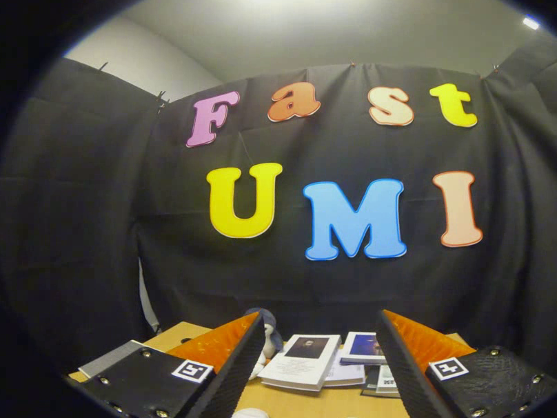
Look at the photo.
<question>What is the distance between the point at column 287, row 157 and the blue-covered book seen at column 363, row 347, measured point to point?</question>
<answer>799 millimeters</answer>
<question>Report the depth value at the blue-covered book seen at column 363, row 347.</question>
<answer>457 millimeters</answer>
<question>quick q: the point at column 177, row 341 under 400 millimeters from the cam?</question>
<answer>no</answer>
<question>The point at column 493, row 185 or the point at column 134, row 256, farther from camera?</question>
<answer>the point at column 134, row 256</answer>
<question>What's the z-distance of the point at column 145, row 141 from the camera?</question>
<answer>1204 millimeters</answer>
